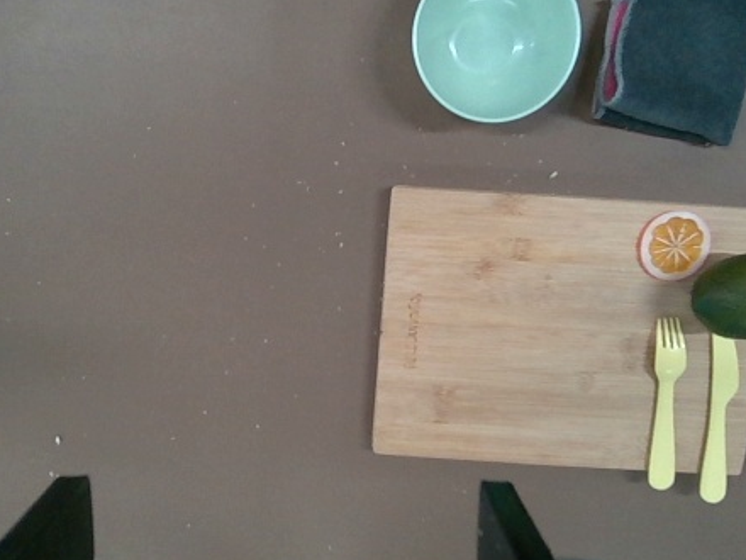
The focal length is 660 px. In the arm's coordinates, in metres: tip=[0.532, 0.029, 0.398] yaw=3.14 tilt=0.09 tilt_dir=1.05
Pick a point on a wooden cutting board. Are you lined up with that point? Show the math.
Wooden cutting board: at (517, 331)
Spot straight below the gripper: (338, 237)
Offset right in the image ≈ 0.151 m
Offset up in the image ≈ -0.080 m
Image right, in the arm's axes = (cos(yaw), sin(yaw)) = (cos(3.14), sin(3.14)) = (-1.000, 0.002)
Image up, in the arm's axes = (-sin(yaw), cos(yaw)) = (-0.002, -1.000)
Move = offset right × image right + offset up × image up = 0.151 × (-1.000, 0.002) + (-0.080) × (-0.002, -1.000) = (-0.151, 0.080) m
Target = tip + move = (0.532, 0.029) + (-0.151, 0.080) = (0.381, 0.109) m
Length of the move = √((-0.151)² + 0.080²) = 0.171 m
Lined up (within 0.02 m)? 0.171 ≥ 0.02, so no
